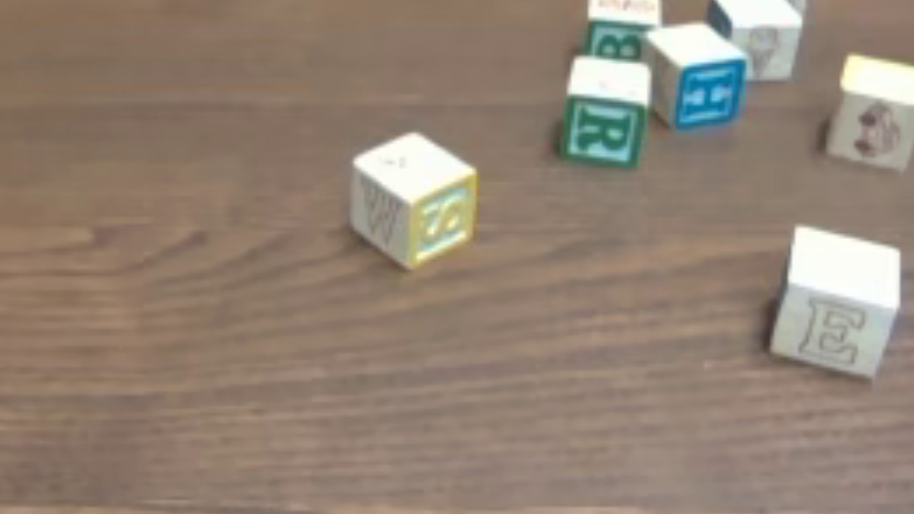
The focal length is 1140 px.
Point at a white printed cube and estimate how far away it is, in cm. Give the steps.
Position in the image: (845, 270)
Endpoints: (825, 364), (854, 238)
Apparent span = sqrt((854 - 825)**2 + (364 - 238)**2) = 129 px
Physical span ~ 3.9 cm
Depth = focal length * physical span / apparent span = 1140 * 3.9 / 129 = 34.5 cm
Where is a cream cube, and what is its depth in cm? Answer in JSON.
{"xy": [751, 12], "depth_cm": 49.0}
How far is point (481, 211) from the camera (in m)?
0.414
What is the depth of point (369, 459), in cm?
31.4
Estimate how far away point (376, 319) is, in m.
0.365
